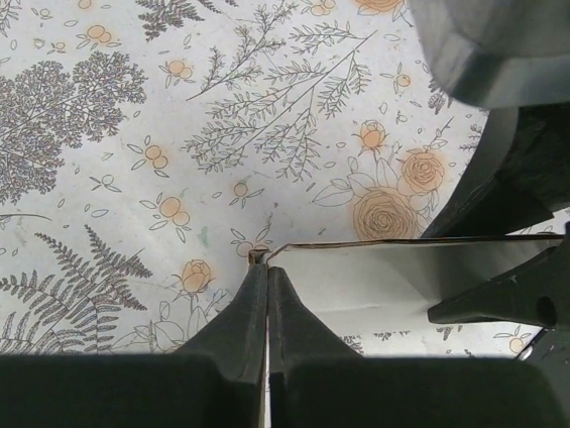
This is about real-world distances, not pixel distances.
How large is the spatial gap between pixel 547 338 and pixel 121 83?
0.991ft

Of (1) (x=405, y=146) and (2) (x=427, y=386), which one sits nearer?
(2) (x=427, y=386)

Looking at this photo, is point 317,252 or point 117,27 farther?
point 117,27

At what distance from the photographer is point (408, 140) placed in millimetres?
280

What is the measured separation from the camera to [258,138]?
0.27m

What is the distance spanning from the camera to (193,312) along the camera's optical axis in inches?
9.52

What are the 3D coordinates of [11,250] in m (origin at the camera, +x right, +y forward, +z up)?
(-0.156, 0.243, -0.021)

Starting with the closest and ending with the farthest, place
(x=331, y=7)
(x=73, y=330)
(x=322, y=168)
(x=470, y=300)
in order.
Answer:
(x=470, y=300) → (x=73, y=330) → (x=322, y=168) → (x=331, y=7)

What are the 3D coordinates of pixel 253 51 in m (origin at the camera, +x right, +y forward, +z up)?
(-0.021, 0.290, 0.108)

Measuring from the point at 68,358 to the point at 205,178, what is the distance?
0.23m

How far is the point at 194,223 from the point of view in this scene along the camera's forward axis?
0.26 meters

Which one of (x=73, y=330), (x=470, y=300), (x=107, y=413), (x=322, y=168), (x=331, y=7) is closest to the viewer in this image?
(x=107, y=413)

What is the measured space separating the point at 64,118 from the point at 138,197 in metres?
0.07

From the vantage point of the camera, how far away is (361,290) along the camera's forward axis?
0.16 meters

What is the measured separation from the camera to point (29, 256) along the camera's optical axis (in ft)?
0.80

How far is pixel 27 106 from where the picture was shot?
26.8cm

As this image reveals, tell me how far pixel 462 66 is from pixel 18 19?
32.7 centimetres

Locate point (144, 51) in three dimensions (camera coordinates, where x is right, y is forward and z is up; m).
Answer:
(-0.092, 0.284, 0.106)

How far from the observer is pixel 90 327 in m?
0.23

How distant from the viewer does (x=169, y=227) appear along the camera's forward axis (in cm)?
25.4

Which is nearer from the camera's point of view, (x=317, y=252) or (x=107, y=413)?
(x=107, y=413)
